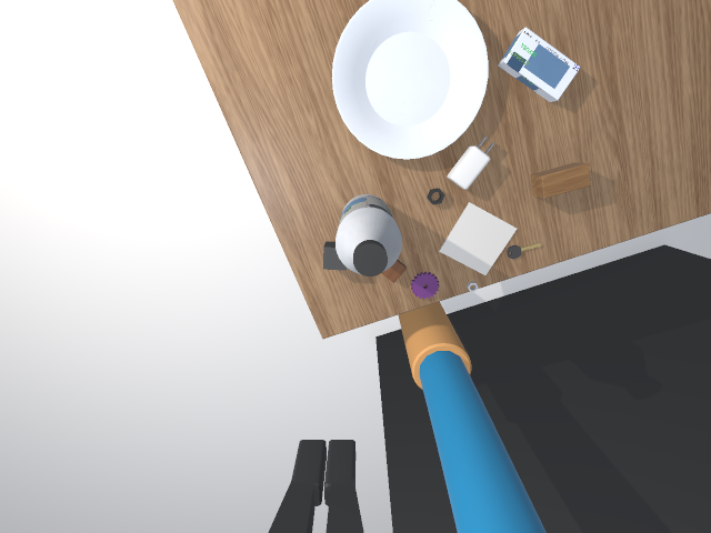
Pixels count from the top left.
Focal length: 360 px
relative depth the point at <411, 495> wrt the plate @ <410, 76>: 225 millimeters.
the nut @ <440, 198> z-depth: 472 millimeters.
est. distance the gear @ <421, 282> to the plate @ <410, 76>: 265 millimeters.
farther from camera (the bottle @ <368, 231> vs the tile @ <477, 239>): The tile.
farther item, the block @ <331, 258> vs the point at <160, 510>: The point at <160, 510>.
